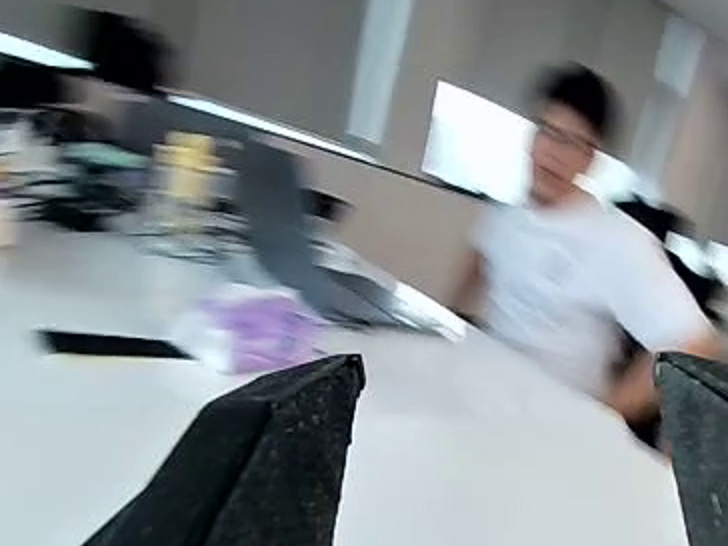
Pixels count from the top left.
The depth of point (595,261) is 119.4 centimeters.
From the lens, point (271,243) is about 106.6 centimeters away.
The camera is separated from point (571,407) by 86.0 centimeters.
